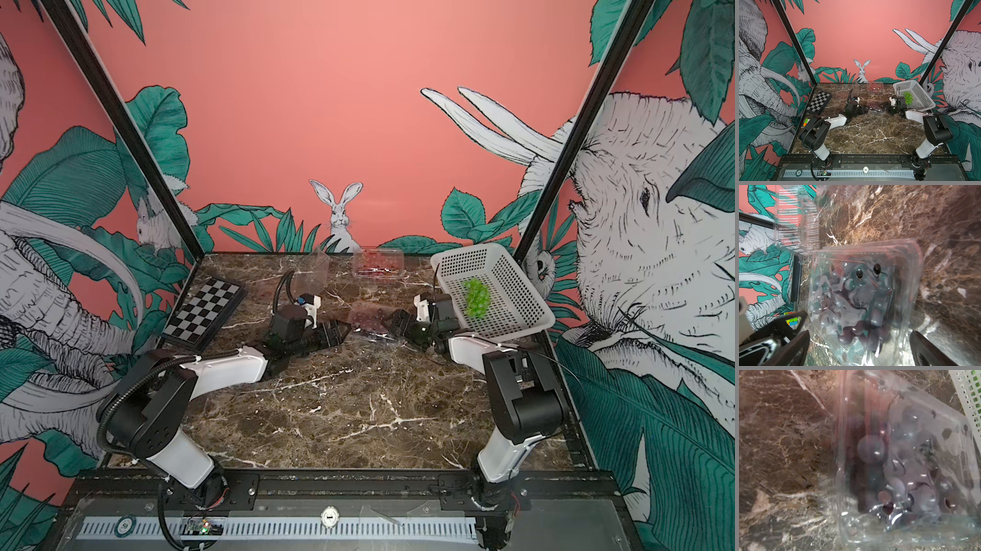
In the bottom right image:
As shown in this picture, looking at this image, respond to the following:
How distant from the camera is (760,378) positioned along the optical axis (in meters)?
0.18

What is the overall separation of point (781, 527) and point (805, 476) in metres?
0.04

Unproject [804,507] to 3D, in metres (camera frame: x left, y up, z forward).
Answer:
(0.044, -0.034, 0.184)

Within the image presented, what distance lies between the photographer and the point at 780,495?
6.88 inches

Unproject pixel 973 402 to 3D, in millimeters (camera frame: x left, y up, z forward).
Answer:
(-201, 98, 370)

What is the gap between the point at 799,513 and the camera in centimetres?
18.1

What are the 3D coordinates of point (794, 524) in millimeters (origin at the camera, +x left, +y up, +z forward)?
(49, -45, 177)

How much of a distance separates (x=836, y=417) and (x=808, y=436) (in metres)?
0.04

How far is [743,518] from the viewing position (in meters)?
0.16

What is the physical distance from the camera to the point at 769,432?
179 millimetres

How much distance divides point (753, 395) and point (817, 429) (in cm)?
5.7

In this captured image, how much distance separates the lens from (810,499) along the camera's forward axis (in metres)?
0.19

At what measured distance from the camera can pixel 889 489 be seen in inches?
5.77

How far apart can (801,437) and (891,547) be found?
0.446ft

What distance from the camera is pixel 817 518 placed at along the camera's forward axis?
18.9cm

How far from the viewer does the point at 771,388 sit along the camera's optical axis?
18.7cm
